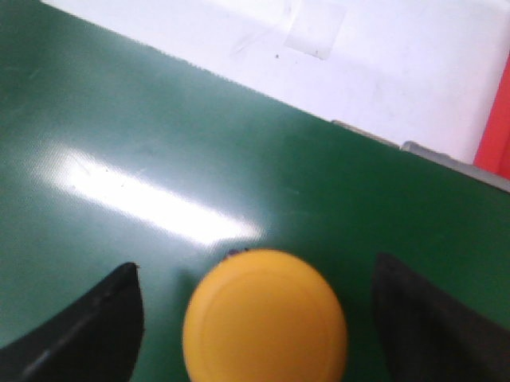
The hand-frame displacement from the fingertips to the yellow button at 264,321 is 0.1cm right, 0.4cm down and 0.9cm back.
